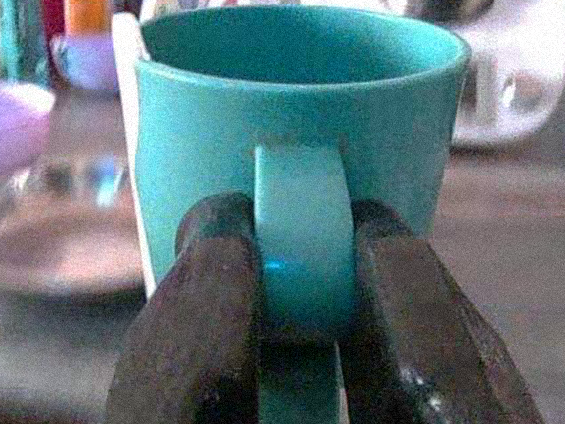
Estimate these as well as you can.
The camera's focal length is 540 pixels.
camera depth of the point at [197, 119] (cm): 9
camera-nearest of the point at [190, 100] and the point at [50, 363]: point at [190, 100]
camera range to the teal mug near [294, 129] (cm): 9
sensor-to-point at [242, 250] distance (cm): 7
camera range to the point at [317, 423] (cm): 9
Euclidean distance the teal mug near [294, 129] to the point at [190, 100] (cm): 2
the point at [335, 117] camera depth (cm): 9
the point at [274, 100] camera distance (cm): 9
